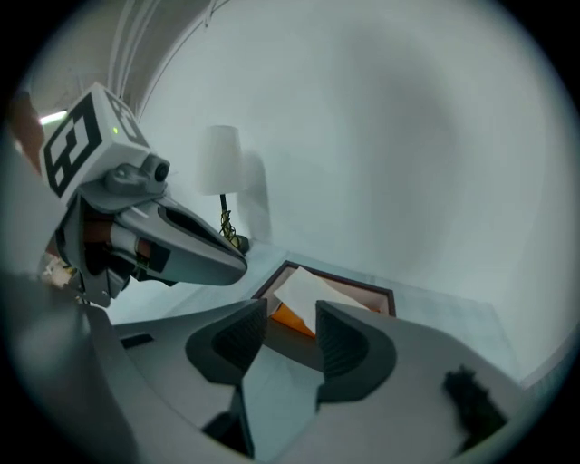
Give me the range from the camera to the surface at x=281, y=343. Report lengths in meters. Maybe 0.173 meters.
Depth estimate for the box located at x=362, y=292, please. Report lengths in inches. 8.1 inches or so.
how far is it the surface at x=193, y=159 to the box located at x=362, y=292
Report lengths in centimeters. 86.3 centimeters
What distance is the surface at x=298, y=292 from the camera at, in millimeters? Roughly 156 millimeters.
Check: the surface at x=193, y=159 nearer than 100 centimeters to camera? Yep
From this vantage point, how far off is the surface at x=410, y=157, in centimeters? Roughly 21.8 centimeters from the viewpoint.
